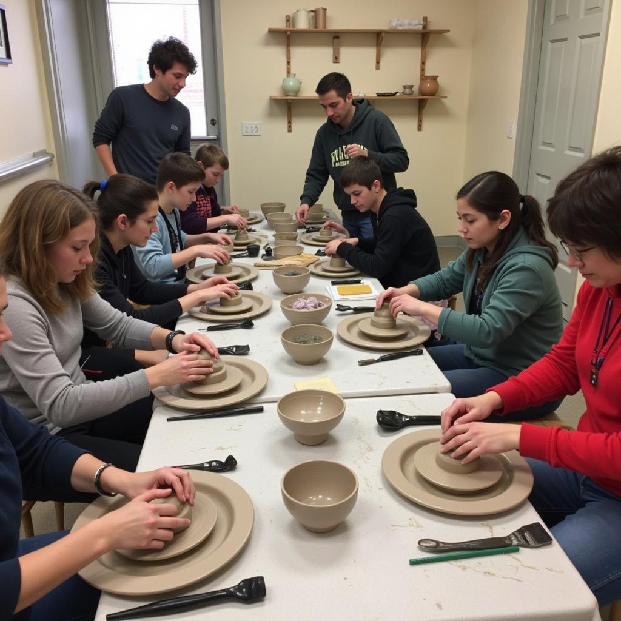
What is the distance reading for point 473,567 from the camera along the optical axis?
86cm

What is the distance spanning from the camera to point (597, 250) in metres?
1.12

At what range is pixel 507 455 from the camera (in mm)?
1127

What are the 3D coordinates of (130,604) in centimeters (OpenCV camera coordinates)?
(-26, 42, 81)

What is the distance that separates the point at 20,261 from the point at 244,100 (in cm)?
401

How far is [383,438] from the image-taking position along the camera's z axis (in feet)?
3.94

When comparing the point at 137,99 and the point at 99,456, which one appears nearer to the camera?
the point at 99,456

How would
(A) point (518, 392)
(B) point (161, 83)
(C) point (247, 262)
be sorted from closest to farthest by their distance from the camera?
1. (A) point (518, 392)
2. (C) point (247, 262)
3. (B) point (161, 83)

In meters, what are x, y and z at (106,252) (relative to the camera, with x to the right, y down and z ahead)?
(-0.72, -0.20, 1.98)

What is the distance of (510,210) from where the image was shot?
5.69 ft

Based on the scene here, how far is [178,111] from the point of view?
3.52 m

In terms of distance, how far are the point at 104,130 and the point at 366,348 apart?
2517 mm

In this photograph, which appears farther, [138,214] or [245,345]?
[138,214]

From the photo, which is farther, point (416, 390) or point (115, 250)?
point (115, 250)

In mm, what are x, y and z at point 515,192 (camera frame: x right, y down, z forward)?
(636, -366, 1745)

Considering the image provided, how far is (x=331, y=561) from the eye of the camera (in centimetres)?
88

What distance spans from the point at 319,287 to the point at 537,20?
3.08 metres

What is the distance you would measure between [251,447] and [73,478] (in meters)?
0.37

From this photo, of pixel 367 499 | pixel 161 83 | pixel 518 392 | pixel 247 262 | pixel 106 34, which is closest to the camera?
pixel 367 499

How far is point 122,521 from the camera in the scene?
0.88 m

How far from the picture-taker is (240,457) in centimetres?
115

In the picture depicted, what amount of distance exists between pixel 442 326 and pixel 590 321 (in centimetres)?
49

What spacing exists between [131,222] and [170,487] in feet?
4.10
